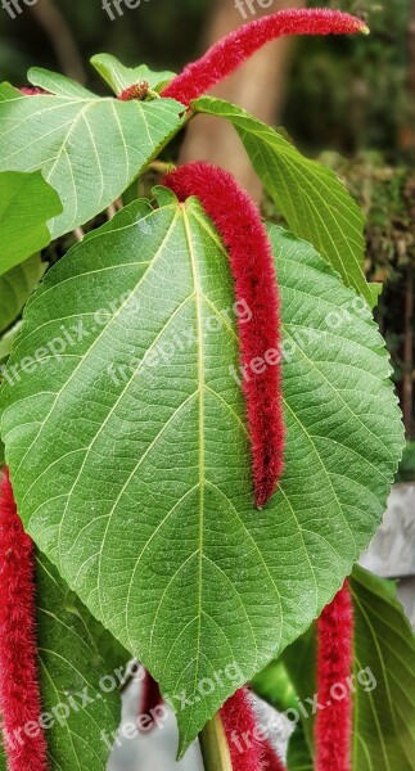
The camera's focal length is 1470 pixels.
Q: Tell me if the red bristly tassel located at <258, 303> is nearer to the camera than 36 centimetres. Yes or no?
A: No.
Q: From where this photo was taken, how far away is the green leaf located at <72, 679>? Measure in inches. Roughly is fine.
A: Close to 24 inches.
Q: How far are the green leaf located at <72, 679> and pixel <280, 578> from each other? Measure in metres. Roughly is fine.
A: Approximately 0.11 metres.
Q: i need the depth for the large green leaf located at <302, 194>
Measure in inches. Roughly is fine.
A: Close to 25 inches.
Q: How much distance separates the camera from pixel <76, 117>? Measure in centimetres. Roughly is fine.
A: I'd say 57 centimetres.
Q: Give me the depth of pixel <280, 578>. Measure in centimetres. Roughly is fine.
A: 55 centimetres from the camera.
